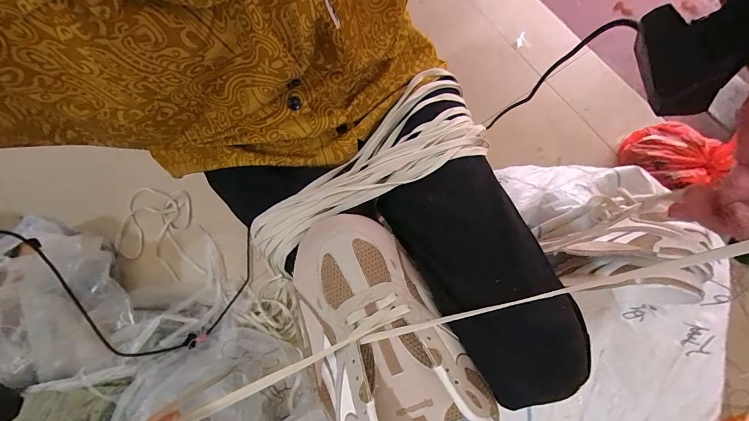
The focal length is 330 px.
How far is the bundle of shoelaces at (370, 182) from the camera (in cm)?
35.9
